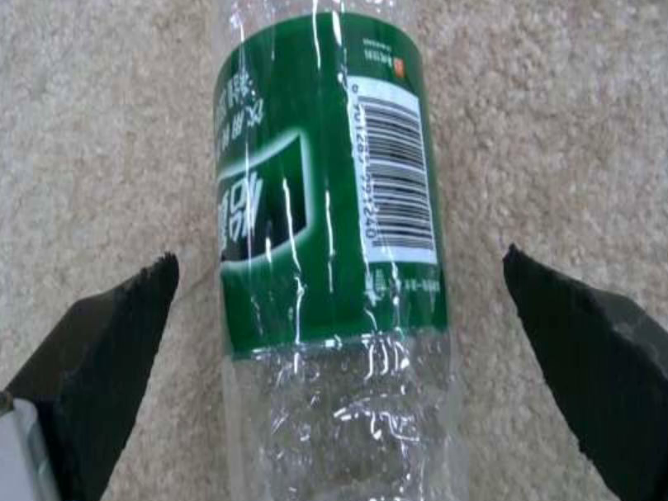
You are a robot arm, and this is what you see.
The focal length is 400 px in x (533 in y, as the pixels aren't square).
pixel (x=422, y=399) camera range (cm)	9
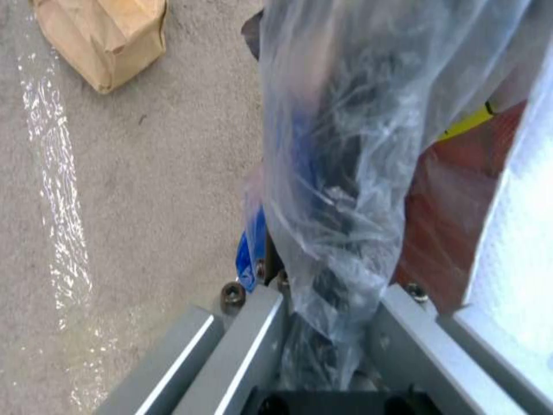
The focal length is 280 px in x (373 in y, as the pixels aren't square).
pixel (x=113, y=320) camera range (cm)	38
